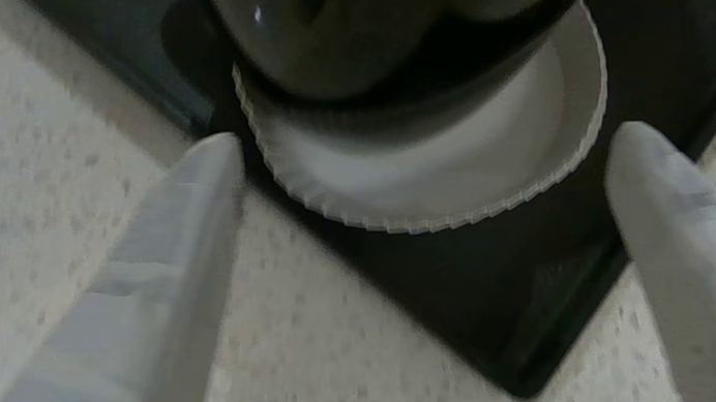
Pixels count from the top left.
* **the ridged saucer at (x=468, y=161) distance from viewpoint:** 7in.
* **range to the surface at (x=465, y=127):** 8in.
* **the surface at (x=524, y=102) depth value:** 8in.
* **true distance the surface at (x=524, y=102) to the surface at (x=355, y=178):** 2in.
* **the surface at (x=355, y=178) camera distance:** 7in.
